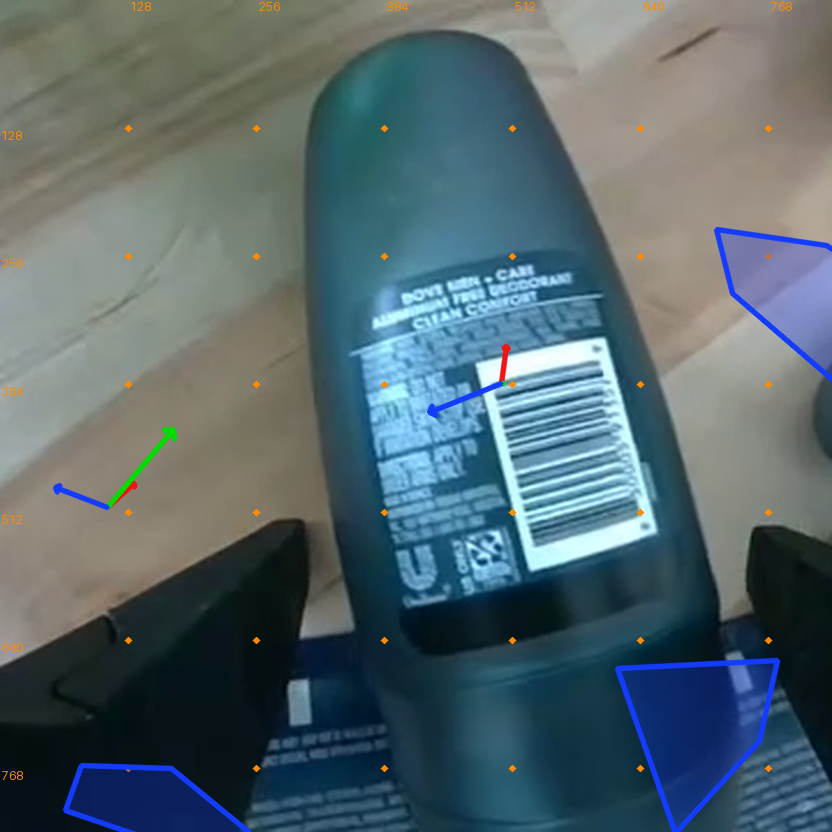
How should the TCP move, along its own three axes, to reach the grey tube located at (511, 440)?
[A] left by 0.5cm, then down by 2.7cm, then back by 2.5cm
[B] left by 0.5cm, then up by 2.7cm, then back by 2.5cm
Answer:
B
